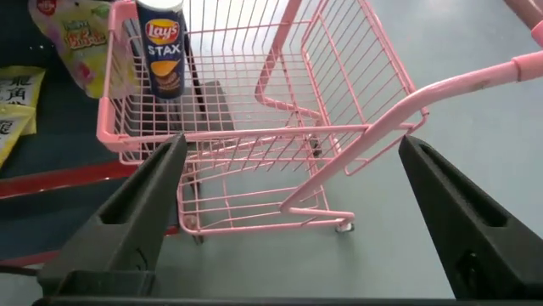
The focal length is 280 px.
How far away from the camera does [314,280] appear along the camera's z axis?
1015mm

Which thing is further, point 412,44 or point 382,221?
point 412,44

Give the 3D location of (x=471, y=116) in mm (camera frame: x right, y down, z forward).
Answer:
(1036, -194, 1439)

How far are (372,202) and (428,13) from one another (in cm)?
142.6

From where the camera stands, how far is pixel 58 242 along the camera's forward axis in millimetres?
873

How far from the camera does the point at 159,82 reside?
513 mm

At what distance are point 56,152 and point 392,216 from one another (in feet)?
3.709

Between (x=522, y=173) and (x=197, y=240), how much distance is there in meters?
1.503

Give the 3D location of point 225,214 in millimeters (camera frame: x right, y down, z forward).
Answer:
(-170, 231, 1063)

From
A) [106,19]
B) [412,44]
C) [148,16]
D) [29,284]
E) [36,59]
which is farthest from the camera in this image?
[412,44]

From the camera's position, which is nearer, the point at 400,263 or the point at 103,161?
the point at 103,161

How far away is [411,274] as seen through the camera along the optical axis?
1061 mm

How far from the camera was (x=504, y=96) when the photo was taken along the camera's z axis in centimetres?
152.7

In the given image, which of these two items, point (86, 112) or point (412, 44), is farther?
point (412, 44)

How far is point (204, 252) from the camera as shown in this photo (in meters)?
1.010

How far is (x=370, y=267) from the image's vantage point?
3.467 ft

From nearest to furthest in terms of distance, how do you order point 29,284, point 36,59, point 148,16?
point 148,16, point 36,59, point 29,284

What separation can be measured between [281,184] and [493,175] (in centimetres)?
100.3

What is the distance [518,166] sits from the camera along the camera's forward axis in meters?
1.341

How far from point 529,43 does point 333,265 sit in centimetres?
191.2

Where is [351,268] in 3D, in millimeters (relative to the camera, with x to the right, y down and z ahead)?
(304, 428, 1048)

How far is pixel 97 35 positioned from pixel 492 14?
2342 millimetres

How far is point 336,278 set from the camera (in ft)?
3.370
